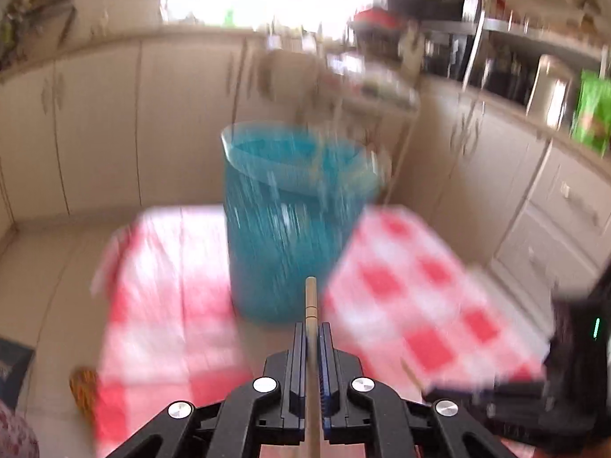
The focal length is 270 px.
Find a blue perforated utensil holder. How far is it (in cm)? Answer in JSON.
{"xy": [293, 221], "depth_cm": 17.6}
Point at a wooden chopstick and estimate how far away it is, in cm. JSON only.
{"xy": [310, 301], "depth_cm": 13.8}
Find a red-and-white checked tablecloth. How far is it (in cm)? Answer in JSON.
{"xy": [421, 293], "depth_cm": 35.0}
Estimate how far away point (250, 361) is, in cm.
22.7
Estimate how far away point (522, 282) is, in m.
0.661
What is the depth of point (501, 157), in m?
0.687
